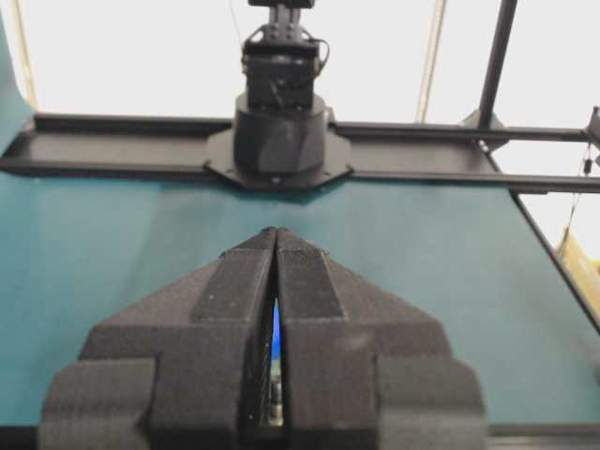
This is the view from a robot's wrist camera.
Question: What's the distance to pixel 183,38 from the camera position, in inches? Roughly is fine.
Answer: About 55 inches

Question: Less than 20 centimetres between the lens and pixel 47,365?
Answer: No

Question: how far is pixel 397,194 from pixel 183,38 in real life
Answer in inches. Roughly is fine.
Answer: About 33 inches

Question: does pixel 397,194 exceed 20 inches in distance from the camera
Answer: Yes

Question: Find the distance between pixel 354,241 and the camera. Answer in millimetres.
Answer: About 681 millimetres

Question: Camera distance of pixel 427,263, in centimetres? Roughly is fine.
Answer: About 64 centimetres

